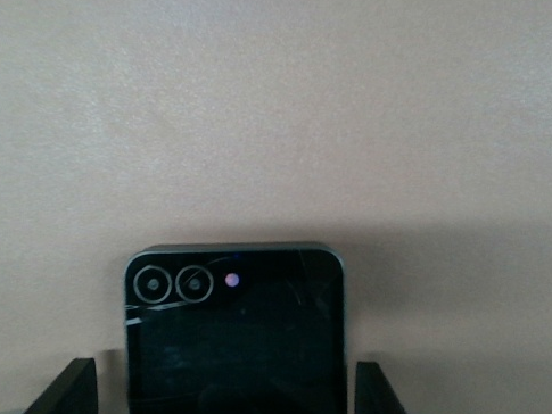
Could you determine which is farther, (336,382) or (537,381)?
(537,381)

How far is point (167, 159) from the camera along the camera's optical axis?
152 millimetres

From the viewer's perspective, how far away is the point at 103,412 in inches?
6.05

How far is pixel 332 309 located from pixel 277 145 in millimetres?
59

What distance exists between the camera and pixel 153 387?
0.137 m

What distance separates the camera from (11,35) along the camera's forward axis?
0.149m

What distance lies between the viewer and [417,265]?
0.157m

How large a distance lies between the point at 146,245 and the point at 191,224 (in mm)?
18

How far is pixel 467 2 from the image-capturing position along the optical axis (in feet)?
0.508

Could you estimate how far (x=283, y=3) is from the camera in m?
0.152

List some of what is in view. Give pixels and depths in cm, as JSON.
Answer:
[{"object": "small black flip phone", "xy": [235, 359], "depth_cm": 13.8}]

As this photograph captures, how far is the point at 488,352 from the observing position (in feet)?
0.521

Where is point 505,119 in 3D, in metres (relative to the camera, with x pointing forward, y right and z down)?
(0.157, 0.080, -0.030)

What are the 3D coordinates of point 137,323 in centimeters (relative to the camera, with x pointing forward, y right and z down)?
(13.6, -4.4, 3.7)

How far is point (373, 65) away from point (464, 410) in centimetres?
12.7

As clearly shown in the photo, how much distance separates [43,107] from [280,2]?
9.0 centimetres
